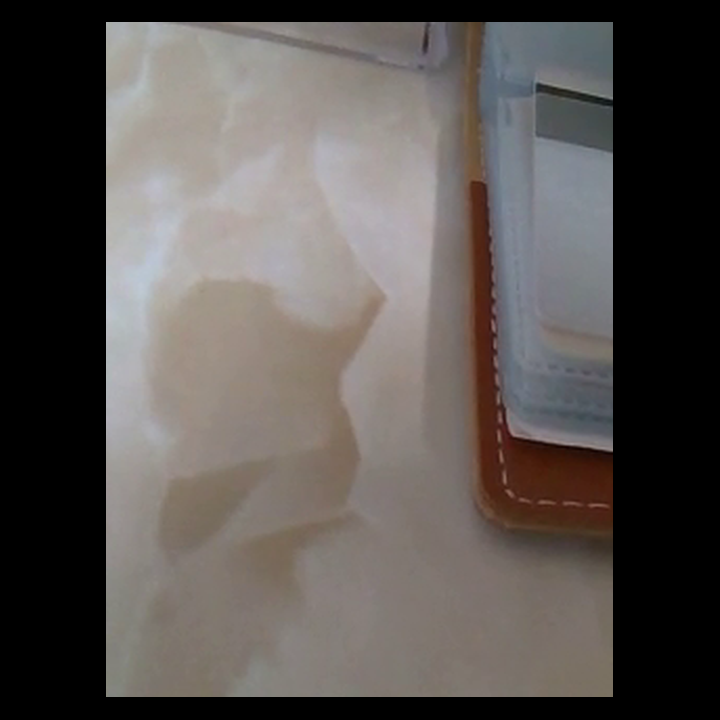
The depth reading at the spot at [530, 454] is 3.8 in.
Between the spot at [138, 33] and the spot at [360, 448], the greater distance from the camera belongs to the spot at [138, 33].
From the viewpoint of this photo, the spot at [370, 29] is 6.1 in away.
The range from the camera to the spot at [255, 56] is 5.7 in.
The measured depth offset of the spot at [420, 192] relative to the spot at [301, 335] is 0.8 in.
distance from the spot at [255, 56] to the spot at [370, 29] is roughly 0.9 in
